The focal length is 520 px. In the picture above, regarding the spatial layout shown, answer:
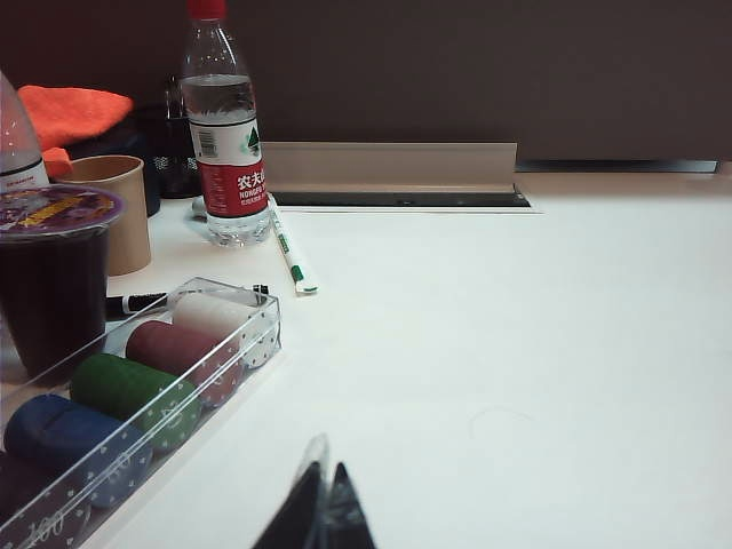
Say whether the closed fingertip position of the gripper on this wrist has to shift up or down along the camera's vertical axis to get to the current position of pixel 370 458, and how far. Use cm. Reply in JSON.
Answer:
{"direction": "down", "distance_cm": 6.4}

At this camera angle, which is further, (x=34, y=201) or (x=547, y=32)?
(x=547, y=32)

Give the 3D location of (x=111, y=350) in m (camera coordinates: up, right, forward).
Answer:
(-0.048, -0.171, 0.337)

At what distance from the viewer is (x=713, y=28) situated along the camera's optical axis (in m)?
0.65

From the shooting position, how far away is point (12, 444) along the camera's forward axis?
0.862 feet

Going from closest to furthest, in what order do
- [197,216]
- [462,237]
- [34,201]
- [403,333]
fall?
[34,201], [403,333], [462,237], [197,216]

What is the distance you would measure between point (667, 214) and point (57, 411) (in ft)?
2.06

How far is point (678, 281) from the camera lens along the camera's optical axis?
1.549 ft

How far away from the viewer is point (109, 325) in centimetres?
40.0

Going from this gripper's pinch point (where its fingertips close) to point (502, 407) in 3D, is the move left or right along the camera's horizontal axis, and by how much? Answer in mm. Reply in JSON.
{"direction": "right", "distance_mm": 89}

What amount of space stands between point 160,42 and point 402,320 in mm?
505

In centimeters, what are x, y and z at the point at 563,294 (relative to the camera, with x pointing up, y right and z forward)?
(-1.6, 16.3, 45.2)

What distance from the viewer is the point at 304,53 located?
66.3 centimetres

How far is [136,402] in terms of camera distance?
284 mm

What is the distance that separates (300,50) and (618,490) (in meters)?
0.60

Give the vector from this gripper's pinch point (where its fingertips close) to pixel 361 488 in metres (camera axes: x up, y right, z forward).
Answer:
(-0.074, 0.002, 0.178)

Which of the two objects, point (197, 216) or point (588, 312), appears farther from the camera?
point (197, 216)

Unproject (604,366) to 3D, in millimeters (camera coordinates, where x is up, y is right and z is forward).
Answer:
(-63, 160, 365)

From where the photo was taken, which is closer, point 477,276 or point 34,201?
point 34,201

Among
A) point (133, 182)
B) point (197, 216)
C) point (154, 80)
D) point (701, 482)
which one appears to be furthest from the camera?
point (154, 80)

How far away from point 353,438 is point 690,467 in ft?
0.61

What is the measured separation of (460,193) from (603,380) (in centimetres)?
37.1

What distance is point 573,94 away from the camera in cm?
69.4

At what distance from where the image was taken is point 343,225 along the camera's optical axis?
582 millimetres

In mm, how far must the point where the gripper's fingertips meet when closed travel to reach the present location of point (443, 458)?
212

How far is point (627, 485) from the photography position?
277 mm

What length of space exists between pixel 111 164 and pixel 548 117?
0.54m
